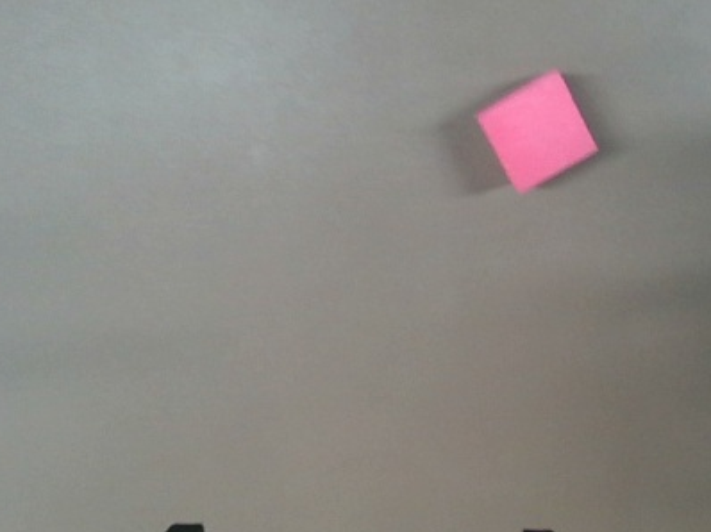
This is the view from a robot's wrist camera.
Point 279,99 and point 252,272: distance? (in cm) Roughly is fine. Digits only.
14

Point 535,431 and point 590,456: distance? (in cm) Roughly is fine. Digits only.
5

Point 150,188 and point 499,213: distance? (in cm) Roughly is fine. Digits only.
28

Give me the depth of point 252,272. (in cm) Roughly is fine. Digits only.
57

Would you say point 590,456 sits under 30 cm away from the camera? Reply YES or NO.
NO.

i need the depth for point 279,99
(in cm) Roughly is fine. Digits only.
54

